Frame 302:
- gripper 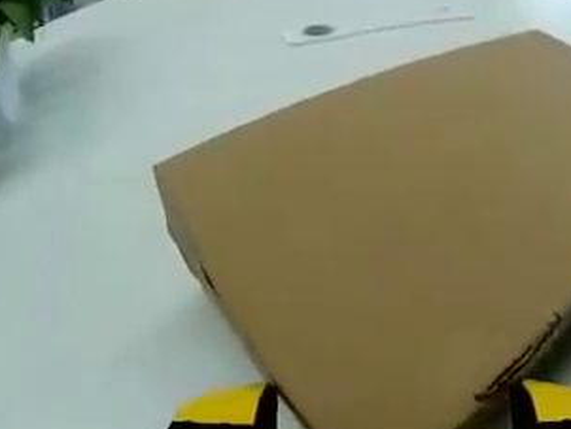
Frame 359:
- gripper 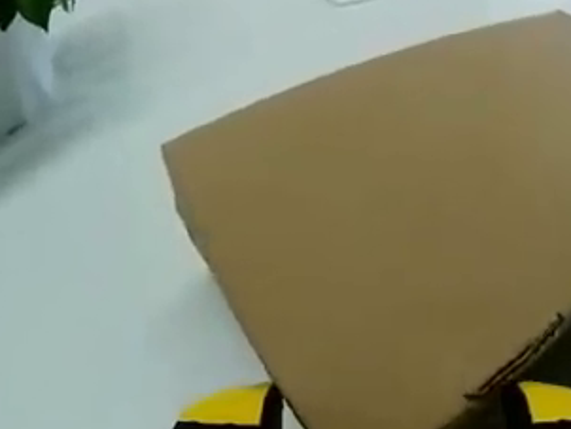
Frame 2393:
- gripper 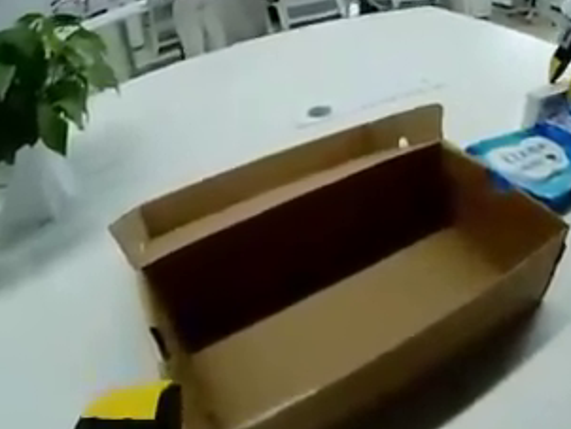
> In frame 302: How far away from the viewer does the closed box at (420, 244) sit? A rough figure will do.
12 cm
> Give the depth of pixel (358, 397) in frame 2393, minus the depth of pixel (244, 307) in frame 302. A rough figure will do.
10 cm
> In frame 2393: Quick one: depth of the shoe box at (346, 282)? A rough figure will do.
36 cm
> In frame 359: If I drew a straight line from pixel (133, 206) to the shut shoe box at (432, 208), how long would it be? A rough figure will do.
23 cm
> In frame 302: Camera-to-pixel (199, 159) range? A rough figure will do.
17 cm
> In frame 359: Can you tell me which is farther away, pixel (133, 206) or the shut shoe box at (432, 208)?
pixel (133, 206)
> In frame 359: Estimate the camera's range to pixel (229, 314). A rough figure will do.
22 cm
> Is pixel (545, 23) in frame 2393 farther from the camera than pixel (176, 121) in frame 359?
yes
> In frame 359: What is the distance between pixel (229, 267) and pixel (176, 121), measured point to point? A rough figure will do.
25 cm
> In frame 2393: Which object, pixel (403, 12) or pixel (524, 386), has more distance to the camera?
pixel (403, 12)
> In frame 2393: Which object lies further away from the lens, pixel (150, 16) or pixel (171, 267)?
pixel (150, 16)
